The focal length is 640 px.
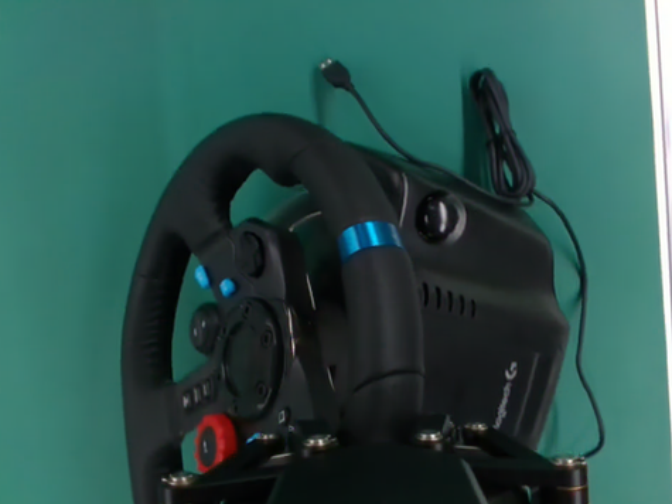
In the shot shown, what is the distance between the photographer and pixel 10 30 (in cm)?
51.9

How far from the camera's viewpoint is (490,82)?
470mm

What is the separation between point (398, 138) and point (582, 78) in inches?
5.92

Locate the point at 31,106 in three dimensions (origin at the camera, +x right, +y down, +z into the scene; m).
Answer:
(-0.239, -0.114, 0.525)

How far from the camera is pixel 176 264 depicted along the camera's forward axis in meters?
0.40

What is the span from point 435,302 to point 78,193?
1.043ft

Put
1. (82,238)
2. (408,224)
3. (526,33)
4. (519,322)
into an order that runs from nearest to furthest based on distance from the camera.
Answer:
(408,224), (519,322), (526,33), (82,238)

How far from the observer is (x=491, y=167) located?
474 mm

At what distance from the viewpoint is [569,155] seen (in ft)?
1.64

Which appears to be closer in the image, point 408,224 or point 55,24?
point 408,224

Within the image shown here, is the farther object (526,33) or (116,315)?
(116,315)

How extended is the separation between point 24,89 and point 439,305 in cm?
37.5

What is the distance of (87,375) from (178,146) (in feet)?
0.68

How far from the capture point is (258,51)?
0.51 metres

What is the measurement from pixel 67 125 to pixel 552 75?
0.38 meters

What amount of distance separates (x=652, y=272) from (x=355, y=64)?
29.3cm

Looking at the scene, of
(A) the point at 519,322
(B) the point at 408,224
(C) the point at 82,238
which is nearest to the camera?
(B) the point at 408,224

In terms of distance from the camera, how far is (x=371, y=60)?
49.9 cm

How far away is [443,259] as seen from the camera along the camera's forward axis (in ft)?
1.25

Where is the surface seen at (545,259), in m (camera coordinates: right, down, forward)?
(0.149, 0.006, 0.447)

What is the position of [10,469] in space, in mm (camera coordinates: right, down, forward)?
(-277, 186, 565)

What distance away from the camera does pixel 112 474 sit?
0.56 metres

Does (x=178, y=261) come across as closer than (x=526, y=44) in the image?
Yes
